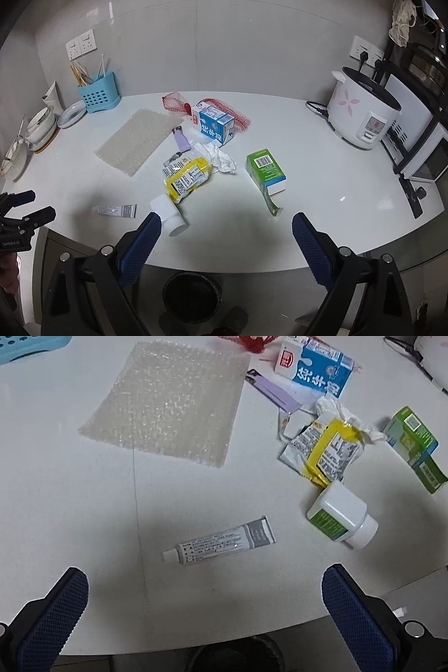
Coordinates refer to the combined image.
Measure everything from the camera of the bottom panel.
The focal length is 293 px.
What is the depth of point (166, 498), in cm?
29.5
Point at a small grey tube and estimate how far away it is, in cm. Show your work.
Pixel: (221, 542)
Edge pixels: (168, 562), (271, 529)
Apparent span = √((271 - 168)² + (562 - 529)²) = 108 px
True span ≈ 10.7 cm
Distance = focal length · true span / apparent span = 293 · 10.7 / 108 = 29.0 cm
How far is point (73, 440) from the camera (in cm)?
32.4
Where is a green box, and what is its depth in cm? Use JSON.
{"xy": [415, 446], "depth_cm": 32.4}
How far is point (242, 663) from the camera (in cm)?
89.2
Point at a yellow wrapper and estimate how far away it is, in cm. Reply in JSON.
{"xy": [325, 451], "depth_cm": 32.5}
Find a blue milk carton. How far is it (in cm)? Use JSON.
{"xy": [318, 367], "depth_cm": 37.0}
